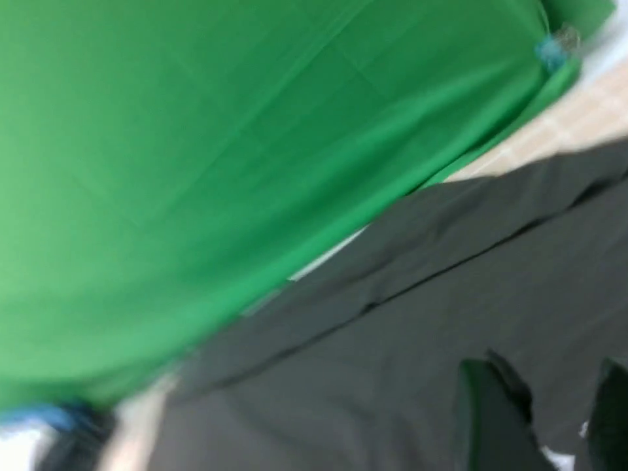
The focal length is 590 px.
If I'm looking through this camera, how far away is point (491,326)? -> approximately 15.9 in
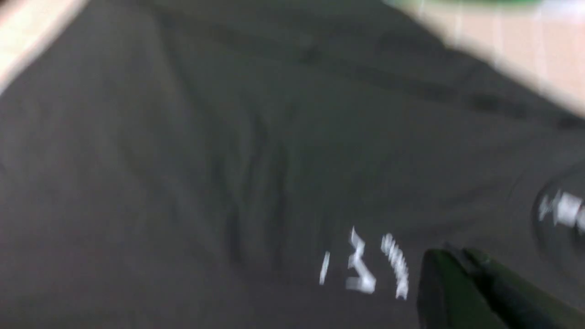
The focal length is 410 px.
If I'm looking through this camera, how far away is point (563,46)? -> approximately 18.2 in
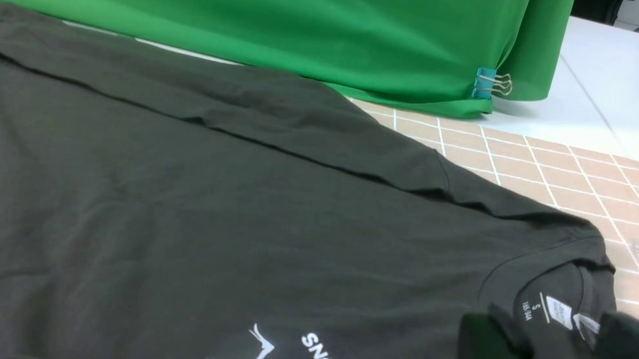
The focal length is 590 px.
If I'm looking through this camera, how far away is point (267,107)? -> approximately 21.7 in
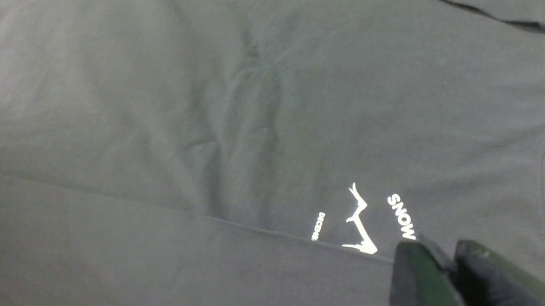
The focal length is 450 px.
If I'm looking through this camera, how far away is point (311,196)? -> approximately 13.4 in
